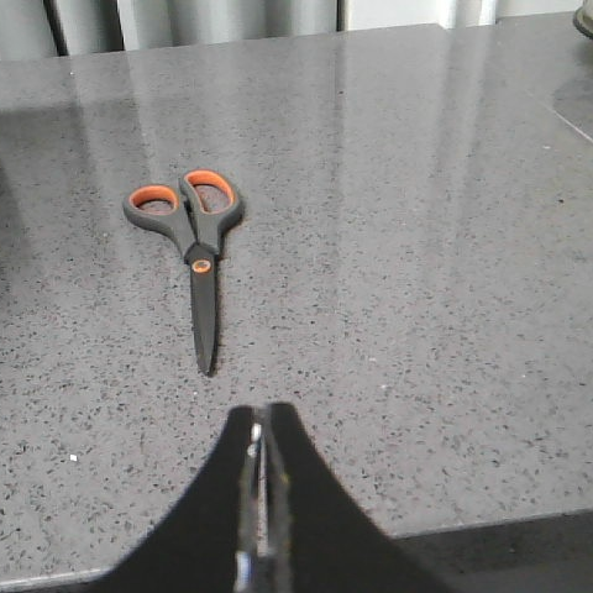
<question>Is the scissors near 197,227 left or right of the gripper, and by how much? Round it.</question>
<answer>4 cm to the left.</answer>
<question>Project the fingertip-to-scissors near 197,227 vector onto the approach axis: how long is it? Round it.</question>
<answer>28 cm.</answer>
